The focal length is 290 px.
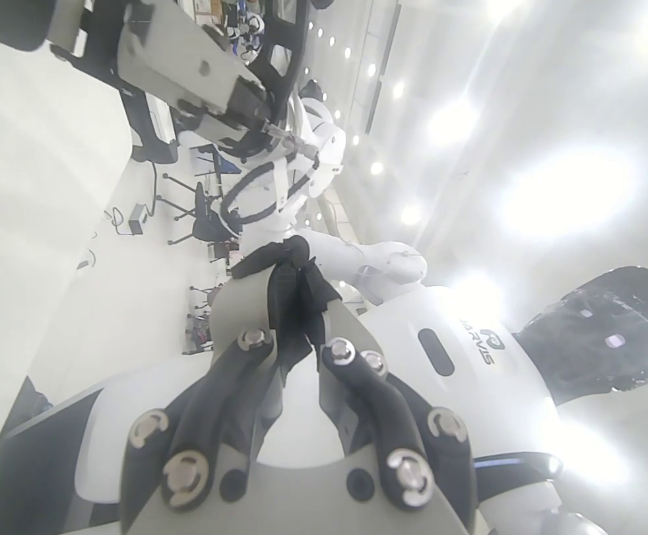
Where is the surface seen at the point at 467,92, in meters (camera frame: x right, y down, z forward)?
(1.751, -2.155, 3.837)

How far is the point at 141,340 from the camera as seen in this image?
78.99 inches

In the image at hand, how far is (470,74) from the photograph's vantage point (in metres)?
3.808

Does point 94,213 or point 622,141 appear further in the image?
point 622,141

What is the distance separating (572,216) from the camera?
8.912 feet

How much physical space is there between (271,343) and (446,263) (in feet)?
15.584

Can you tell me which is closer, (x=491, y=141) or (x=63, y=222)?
(x=63, y=222)

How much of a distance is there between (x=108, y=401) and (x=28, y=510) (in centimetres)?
12.0

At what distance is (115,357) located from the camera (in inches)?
64.64

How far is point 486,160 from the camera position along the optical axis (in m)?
3.655

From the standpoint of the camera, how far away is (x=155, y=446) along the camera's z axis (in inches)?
2.71

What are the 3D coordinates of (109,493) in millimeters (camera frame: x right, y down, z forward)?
(-238, 250, 302)

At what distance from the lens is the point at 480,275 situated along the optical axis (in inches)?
153.09

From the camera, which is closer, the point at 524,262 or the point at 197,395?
the point at 197,395

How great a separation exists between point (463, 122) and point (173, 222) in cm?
374.4

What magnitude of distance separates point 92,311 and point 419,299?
5.903 ft

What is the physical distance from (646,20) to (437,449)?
3.778m

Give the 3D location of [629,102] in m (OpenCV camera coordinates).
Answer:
(2.335, -1.260, 2.471)

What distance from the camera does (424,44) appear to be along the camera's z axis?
15.020 ft

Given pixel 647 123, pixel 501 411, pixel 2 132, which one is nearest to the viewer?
pixel 2 132

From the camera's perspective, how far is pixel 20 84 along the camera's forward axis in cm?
30.4

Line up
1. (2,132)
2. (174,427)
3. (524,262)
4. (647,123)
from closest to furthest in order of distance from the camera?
(174,427), (2,132), (647,123), (524,262)

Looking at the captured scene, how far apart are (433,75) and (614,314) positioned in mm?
5030
